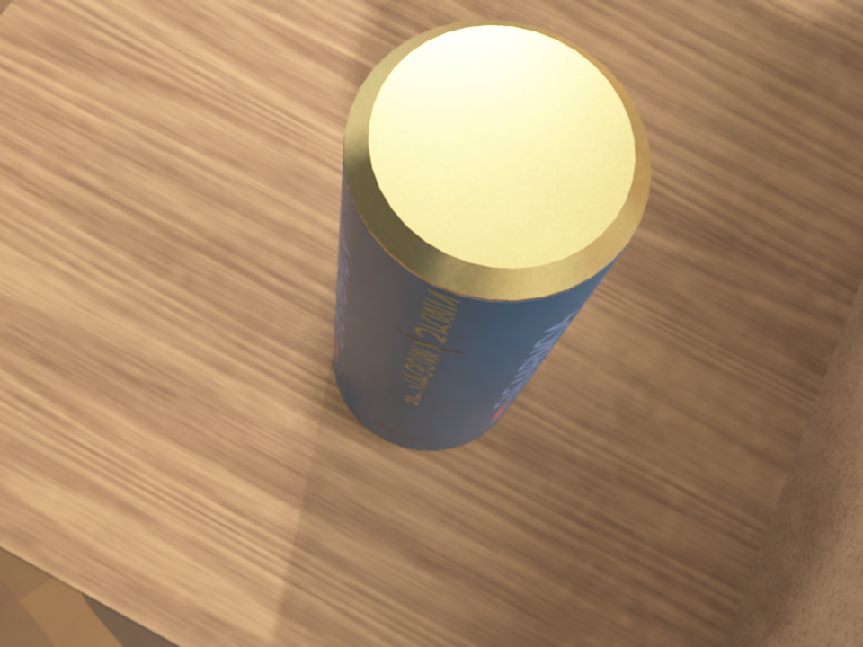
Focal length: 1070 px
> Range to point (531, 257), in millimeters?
173 millimetres
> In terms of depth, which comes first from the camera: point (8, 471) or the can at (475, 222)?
the can at (475, 222)
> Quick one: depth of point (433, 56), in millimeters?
183 millimetres
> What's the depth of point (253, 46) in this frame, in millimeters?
332 millimetres
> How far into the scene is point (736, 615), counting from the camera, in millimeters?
291 millimetres
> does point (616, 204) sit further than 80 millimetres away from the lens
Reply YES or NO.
YES
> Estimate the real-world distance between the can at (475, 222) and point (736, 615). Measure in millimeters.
169 millimetres
